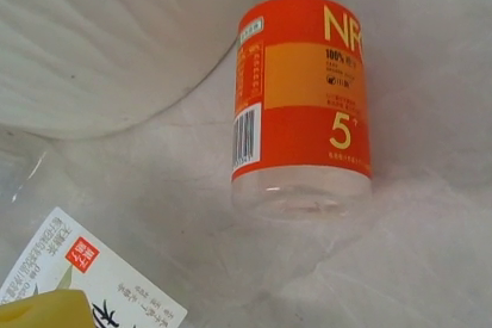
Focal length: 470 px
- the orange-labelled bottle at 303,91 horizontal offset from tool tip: left: 0.3 inches
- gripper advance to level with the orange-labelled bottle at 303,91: 4.0 inches
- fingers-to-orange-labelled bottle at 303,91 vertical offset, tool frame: up: 0.3 inches
